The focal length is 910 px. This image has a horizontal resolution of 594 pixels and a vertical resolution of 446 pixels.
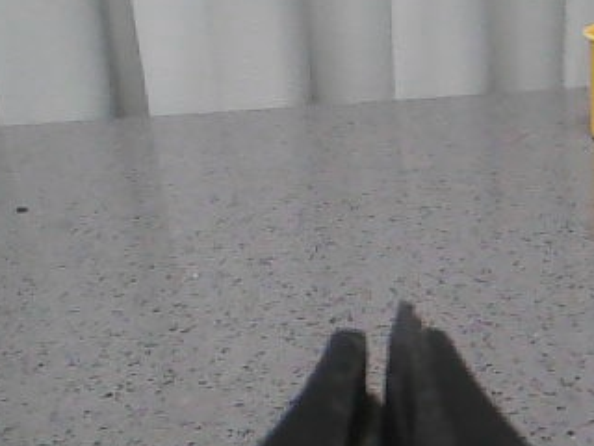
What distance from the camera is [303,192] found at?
1.721ft

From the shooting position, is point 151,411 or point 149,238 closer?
point 151,411

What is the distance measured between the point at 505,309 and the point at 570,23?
1.292 feet

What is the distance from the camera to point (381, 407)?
12.0 centimetres

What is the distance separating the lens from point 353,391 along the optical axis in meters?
0.10

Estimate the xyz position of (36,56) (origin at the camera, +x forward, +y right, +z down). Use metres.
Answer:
(0.728, -0.200, -0.129)

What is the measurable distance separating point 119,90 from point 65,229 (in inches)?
10.55

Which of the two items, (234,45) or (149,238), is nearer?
(149,238)

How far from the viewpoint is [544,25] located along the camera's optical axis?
0.69 meters

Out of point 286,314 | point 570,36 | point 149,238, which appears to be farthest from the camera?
point 570,36

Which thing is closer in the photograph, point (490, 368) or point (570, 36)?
point (490, 368)

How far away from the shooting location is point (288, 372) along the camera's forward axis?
335 mm

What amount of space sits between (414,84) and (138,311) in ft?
1.23

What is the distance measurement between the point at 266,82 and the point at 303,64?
1.29 inches

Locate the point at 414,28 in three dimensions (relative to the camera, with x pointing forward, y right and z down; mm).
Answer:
(688, 90, -149)

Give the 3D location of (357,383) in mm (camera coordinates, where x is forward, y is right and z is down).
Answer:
(106, 7, 18)

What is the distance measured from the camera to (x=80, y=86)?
73.6 centimetres

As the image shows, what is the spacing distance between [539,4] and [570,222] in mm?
304

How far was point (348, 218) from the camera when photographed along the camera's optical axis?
1.566 ft

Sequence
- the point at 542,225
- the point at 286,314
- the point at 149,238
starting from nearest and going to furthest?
the point at 286,314 → the point at 542,225 → the point at 149,238

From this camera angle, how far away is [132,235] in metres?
0.49

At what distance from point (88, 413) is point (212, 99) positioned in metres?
0.43

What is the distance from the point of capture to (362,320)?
1.198 ft
